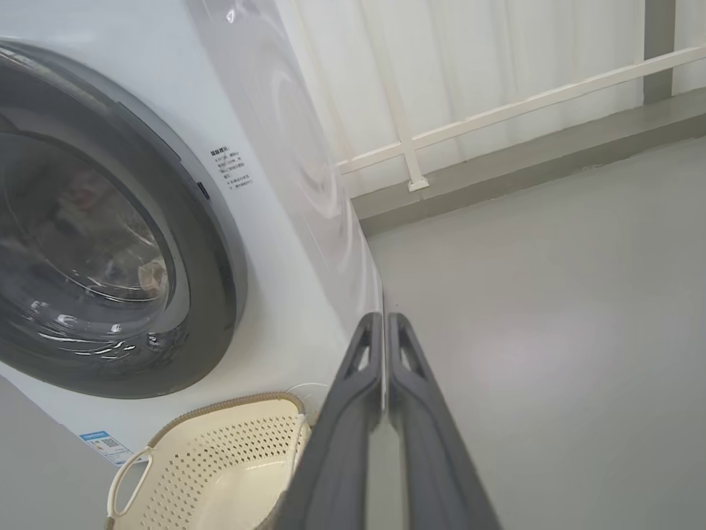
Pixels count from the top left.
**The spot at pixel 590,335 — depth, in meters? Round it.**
~0.64 m

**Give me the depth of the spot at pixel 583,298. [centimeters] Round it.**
~72 cm

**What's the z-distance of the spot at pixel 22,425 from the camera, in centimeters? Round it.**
~107 cm

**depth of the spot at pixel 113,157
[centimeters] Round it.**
~40 cm

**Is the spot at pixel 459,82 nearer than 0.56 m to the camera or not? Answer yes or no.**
no

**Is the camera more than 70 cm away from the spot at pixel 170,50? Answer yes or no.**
no

